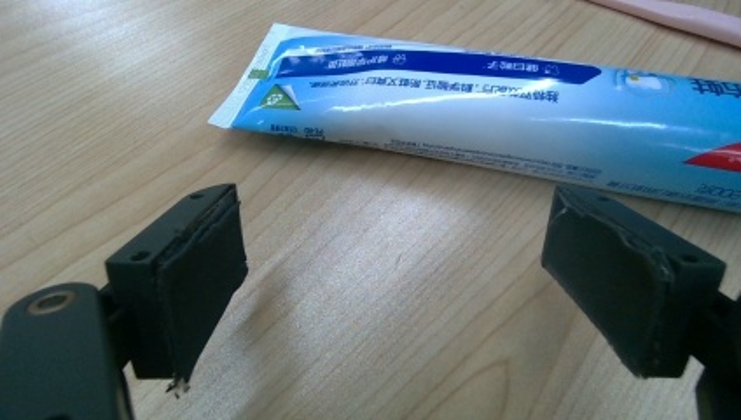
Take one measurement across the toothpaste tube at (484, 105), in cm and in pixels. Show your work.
True size ~ 3.5 cm
Edge pixels: (475, 163), (493, 54)
Size in pixels = sqrt((493 - 475)**2 + (163 - 54)**2) = 110 px
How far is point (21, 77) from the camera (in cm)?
15.7
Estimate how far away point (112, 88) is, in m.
0.155
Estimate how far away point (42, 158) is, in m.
0.138
